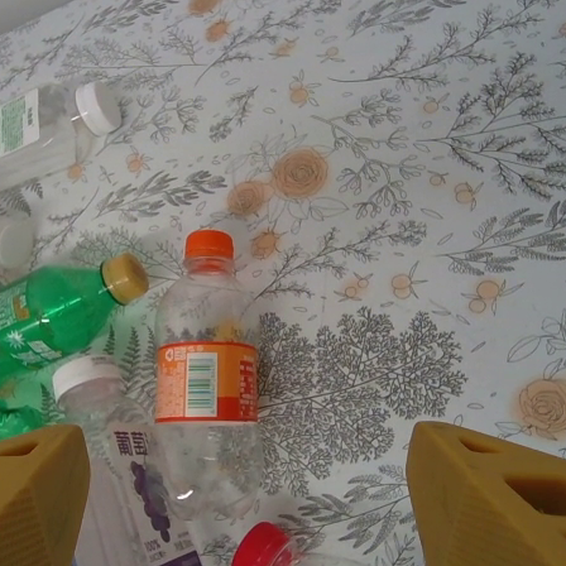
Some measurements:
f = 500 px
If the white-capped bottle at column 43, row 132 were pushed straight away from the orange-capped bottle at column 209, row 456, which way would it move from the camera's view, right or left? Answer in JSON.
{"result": "left"}
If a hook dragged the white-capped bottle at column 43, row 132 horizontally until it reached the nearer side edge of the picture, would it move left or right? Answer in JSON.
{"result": "left"}
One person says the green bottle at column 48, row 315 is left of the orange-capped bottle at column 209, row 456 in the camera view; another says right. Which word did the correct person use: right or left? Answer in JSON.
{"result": "left"}
